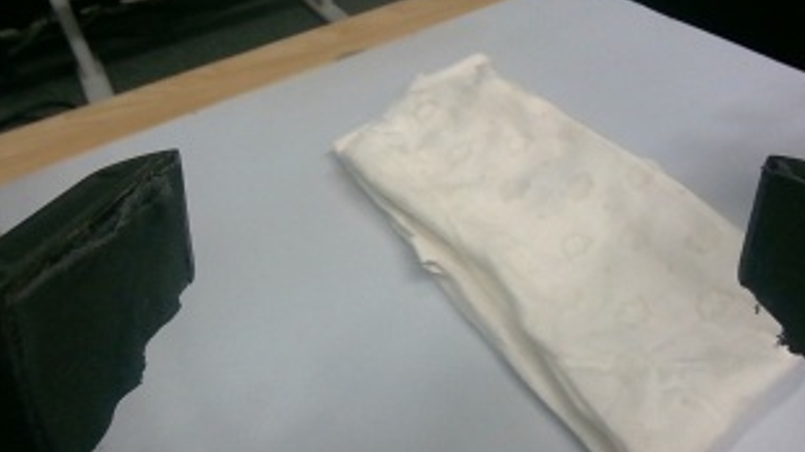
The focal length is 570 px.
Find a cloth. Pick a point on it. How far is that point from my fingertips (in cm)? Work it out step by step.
Where the fingertips would meet: at (461, 191), depth: about 11.4 cm
Cloth: at (551, 232), depth: about 29.8 cm
Forward = object depth - fingertip depth = 29.8 - 11.4 = 18.4 cm
Right of the fingertips: about 6.4 cm
Down from the fingertips: about 3.4 cm
Distance = sqrt(forward^2 + right^2 + down^2) = sqrt(18.4^2 + 6.4^2 + 3.4^2) = 19.8 cm
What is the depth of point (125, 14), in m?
1.957
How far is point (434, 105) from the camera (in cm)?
36.4
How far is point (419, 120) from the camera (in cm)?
36.1
